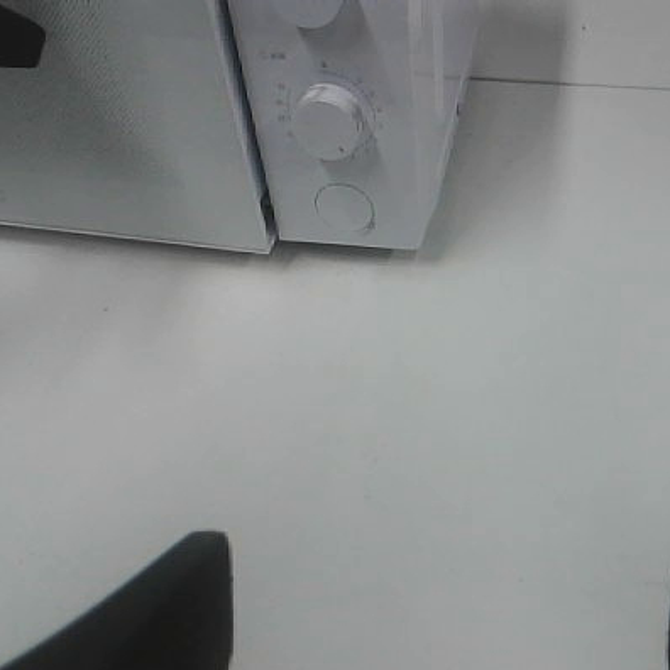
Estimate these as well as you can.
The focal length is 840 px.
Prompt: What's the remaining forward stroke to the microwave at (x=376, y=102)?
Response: Estimated 360 millimetres.

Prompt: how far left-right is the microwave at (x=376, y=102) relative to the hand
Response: About 36 millimetres left.

